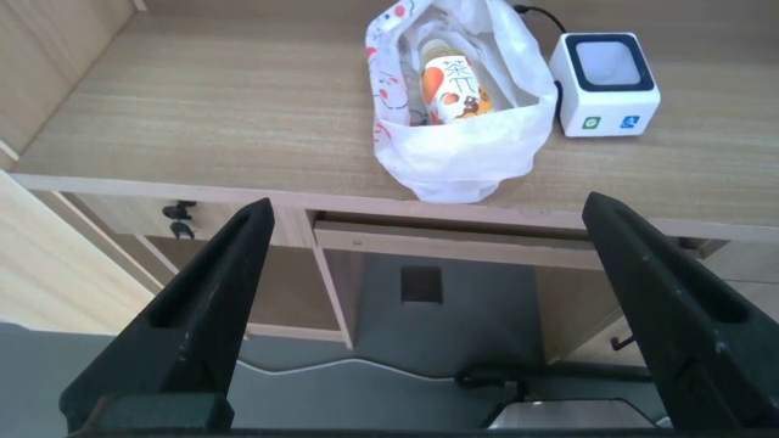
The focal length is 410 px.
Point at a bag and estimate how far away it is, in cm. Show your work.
Location: (450, 159)
Opposite edges: (374, 101), (555, 101)
Span in pixels = 555 - 374 = 181 px
True span: about 17.3 cm
Distance from the camera = focal length * true span / span in pixels = 410 * 17.3 / 181 = 39.2 cm
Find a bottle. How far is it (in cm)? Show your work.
Location: (455, 96)
Opposite edges: (422, 87), (475, 71)
Span in pixels = sqrt((475 - 422)^2 + (87 - 71)^2) = 55 px
True span: about 5.9 cm
Distance from the camera = focal length * true span / span in pixels = 410 * 5.9 / 55 = 44.0 cm
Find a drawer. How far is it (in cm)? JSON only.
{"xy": [130, 213], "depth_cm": 50.8}
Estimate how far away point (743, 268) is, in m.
0.491
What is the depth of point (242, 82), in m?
0.523
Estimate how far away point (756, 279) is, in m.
0.518
